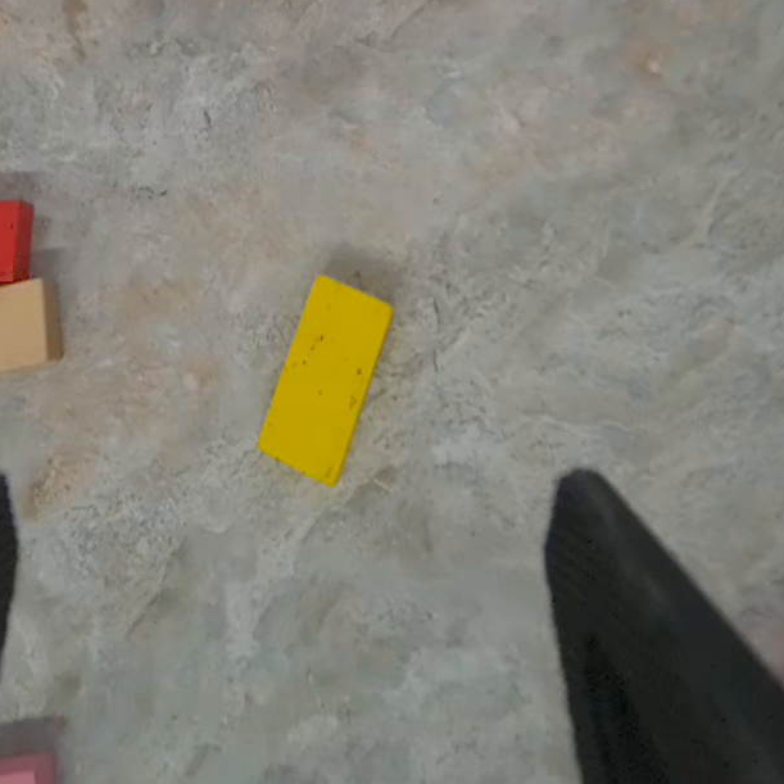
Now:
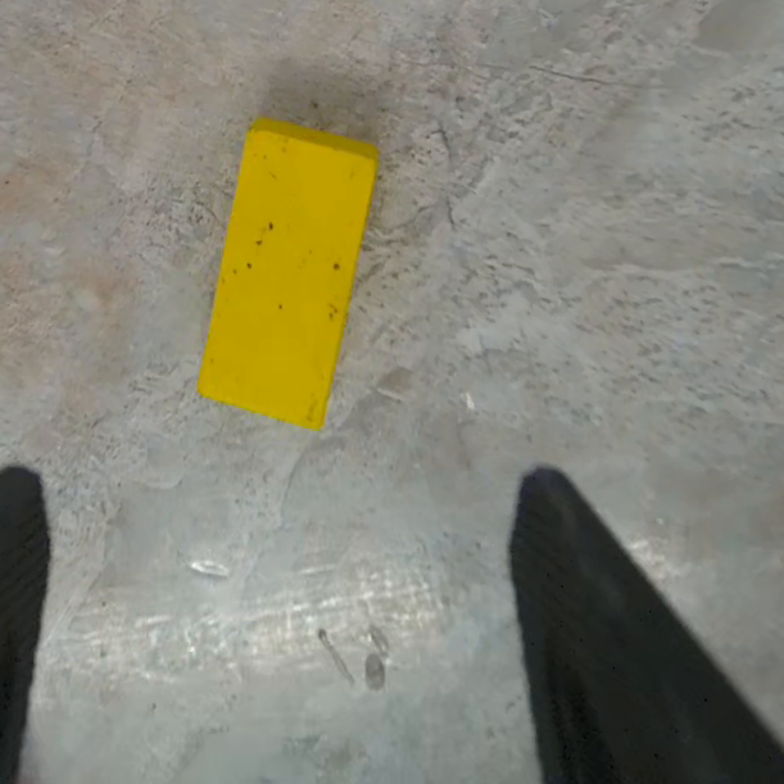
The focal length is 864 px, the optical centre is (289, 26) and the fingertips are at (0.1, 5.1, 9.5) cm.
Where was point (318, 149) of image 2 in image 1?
[359, 293]
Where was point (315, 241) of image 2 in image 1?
[347, 353]
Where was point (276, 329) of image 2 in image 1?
[315, 407]
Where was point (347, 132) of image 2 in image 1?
[376, 293]
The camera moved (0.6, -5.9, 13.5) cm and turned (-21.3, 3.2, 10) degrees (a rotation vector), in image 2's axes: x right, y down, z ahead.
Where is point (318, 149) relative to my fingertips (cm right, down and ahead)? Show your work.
Match in image 1: (359, 293)
Lens distortion: small, but non-square pixels can throw off triangulation
Depth ≈ 19.3 cm
Right of the camera ≈ 0.7 cm
Down from the camera ≈ 2.6 cm
From the fingertips = (right, down, depth) − fingertips = (0.7, 2.6, 19.3) − (0.1, 5.1, 9.5) = (0.6, -2.5, 9.8) cm
Is that point where the fingertips would close? no
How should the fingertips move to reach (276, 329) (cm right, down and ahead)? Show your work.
Match in image 1: (315, 407)
Lens distortion: small
Corrected for the turn = (315, 407) rotated by (21.3, -3.2, -10) degrees = (300, 60)
Shift in y = 60 − 329 = -269 px
Pixels from centre = 60 − 26 = 34 px
Depth = (focal length × move down − pixels from centre × move ahead) ÷ shift = (864 × (-5.9) − 34 × 13.5) ÷ (-269) = (-5097.6 − 459) ÷ (-269) = -5556.6 ÷ (-269) = 20.7 cm
Right of the camera ≈ -0.3 cm
Down from the camera ≈ 6.8 cm
From the fingertips = (right, down, depth) − fingertips = (-0.3, 6.8, 20.7) − (0.1, 5.1, 9.5) = (-0.4, 1.7, 11.2) cm
Is that point where the fingertips would close? no
